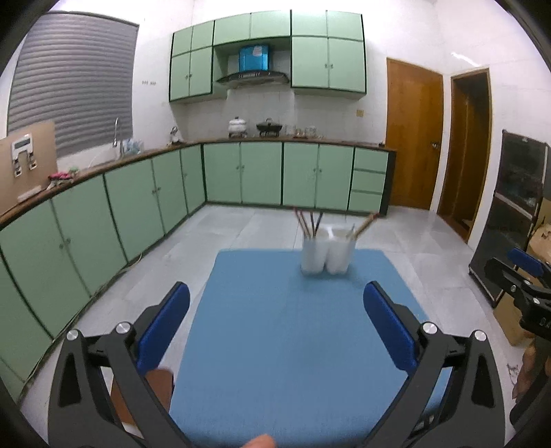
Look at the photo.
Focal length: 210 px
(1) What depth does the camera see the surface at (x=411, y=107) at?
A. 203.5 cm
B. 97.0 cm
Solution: A. 203.5 cm
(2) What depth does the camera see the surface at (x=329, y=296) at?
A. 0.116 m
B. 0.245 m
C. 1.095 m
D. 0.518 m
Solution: D. 0.518 m
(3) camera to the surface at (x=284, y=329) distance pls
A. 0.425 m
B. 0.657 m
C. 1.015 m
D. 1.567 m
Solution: A. 0.425 m
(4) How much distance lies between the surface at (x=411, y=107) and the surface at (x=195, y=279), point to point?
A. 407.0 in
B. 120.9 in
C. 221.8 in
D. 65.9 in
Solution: B. 120.9 in
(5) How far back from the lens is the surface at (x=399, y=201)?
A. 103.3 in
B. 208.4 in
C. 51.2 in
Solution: A. 103.3 in
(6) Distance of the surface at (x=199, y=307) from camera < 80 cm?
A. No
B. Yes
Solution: B. Yes
